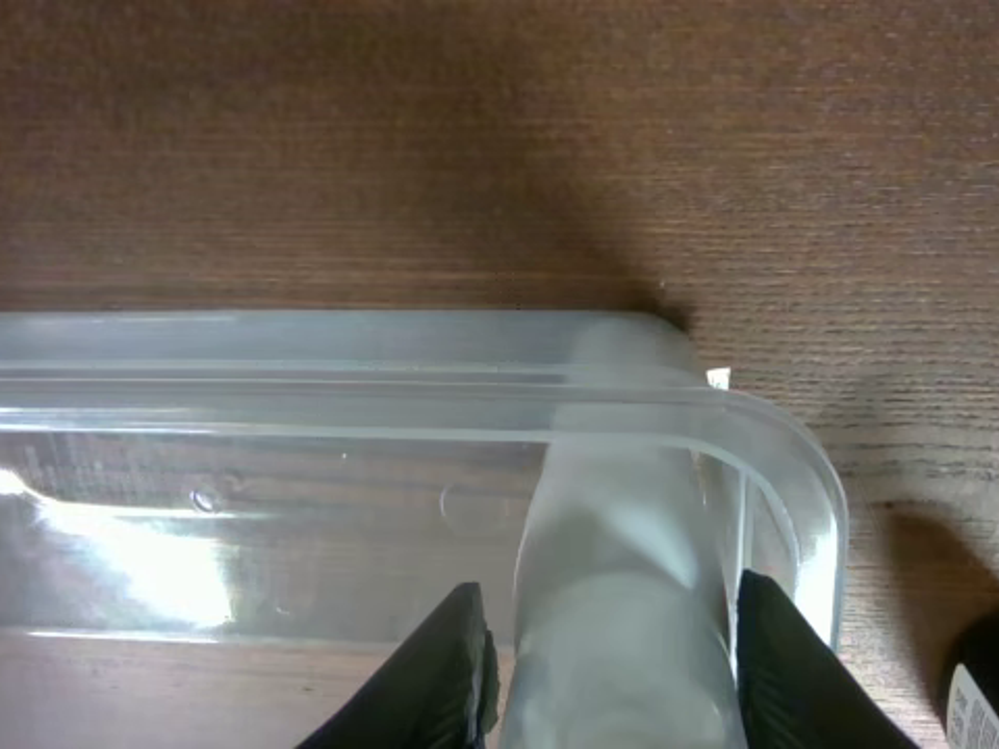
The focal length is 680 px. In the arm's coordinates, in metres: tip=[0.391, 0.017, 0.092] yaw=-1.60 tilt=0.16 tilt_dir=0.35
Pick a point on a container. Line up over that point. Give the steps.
Container: at (225, 481)
Where the gripper would land: (605, 396)
Gap right in the picture ≈ -0.117 m
Gap up in the picture ≈ -0.031 m
Picture right, in the arm's axes = (cos(yaw), sin(yaw)) = (cos(-1.60), sin(-1.60)) = (-0.029, -1.000)
Picture up, in the arm's axes = (-sin(yaw), cos(yaw)) = (1.000, -0.029)
Move = gap right · picture right + gap up · picture up = -0.117 · (-0.029, -1.000) + (-0.031) · (1.000, -0.029) = (-0.028, 0.118) m
New position = tip + move = (0.391, 0.017) + (-0.028, 0.118) = (0.363, 0.135) m
Length of the move = √((-0.028)² + 0.118²) = 0.121 m
Lined up to begin with (within 0.02 m)? 0.121 ≥ 0.02, so no
